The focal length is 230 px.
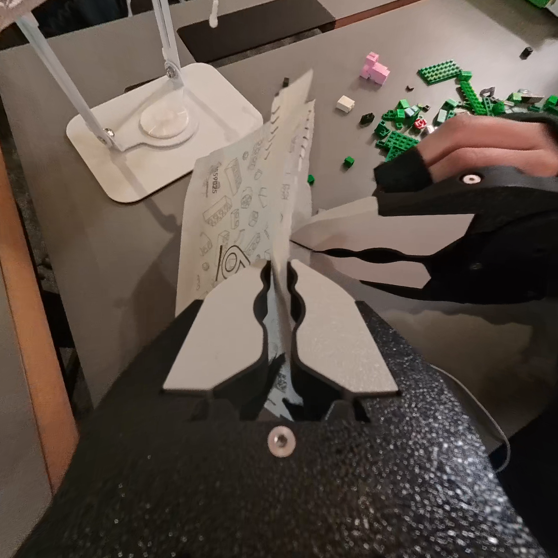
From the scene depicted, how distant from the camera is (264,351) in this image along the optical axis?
74 mm

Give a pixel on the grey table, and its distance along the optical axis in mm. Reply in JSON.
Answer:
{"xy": [114, 256], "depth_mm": 261}

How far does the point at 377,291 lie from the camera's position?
25.8 centimetres

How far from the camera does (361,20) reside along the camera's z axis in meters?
0.409

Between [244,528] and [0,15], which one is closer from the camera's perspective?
[244,528]

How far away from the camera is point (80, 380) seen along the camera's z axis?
229 mm

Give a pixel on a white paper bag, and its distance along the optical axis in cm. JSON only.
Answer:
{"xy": [241, 211], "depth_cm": 15.4}

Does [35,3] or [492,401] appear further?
[492,401]

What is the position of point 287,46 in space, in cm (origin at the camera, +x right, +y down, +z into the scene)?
(1.4, -37.6, 37.8)

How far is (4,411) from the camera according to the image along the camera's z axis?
0.169 m

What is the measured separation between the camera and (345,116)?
1.104ft

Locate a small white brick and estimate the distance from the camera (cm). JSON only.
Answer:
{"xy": [345, 104], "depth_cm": 33.2}

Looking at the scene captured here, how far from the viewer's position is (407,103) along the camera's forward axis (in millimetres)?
337

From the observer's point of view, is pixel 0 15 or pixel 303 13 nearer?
pixel 0 15

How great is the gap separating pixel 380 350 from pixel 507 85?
1.781ft

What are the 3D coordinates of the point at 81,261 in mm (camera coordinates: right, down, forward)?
(-218, -19, 257)

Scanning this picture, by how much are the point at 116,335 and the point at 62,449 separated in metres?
0.093

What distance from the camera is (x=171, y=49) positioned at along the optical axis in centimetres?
29.8

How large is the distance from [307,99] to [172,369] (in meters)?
0.407

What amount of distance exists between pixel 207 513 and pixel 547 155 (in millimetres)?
184
